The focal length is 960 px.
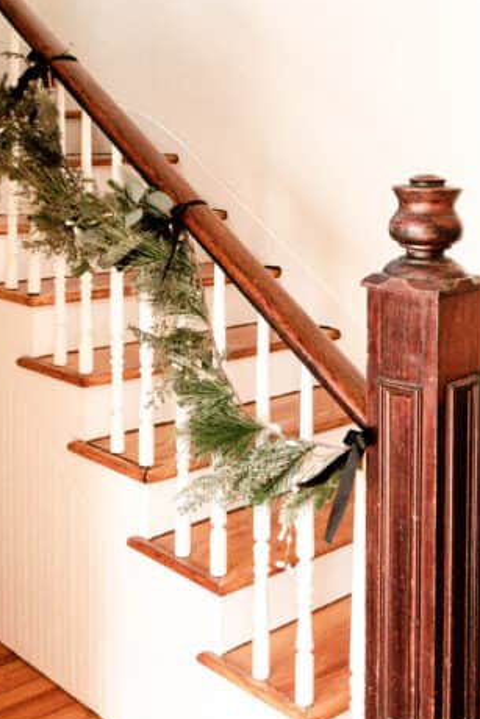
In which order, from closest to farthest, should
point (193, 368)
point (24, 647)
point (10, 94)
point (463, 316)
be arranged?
1. point (463, 316)
2. point (193, 368)
3. point (10, 94)
4. point (24, 647)

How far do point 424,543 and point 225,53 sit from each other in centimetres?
207

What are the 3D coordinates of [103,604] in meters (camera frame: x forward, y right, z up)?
(2.48, -0.33, -0.58)

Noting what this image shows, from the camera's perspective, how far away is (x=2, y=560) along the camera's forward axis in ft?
9.47

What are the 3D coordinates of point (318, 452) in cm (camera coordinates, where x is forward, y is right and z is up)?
(230, 18, -21)

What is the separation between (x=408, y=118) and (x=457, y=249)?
40 cm

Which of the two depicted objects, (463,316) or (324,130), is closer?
(463,316)

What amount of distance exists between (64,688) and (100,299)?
101cm

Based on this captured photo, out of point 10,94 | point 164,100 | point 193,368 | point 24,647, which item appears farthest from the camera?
point 164,100

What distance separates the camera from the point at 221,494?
5.87 feet

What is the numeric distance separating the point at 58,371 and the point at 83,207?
1.83 feet

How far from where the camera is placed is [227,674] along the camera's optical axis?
2.10m

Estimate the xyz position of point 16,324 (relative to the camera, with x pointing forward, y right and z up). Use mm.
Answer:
(2687, -623, 104)

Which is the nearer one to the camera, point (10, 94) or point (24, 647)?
point (10, 94)

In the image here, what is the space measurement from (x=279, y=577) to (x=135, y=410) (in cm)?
64

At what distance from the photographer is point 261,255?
3.14m

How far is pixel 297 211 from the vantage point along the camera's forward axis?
9.81ft

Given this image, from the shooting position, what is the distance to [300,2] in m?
2.85

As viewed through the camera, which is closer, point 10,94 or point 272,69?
point 10,94

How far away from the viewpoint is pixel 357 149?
2.77 metres

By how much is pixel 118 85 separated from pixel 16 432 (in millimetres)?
1558

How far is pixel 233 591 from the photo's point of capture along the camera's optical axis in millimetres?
2131

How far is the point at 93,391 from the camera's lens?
96.8 inches
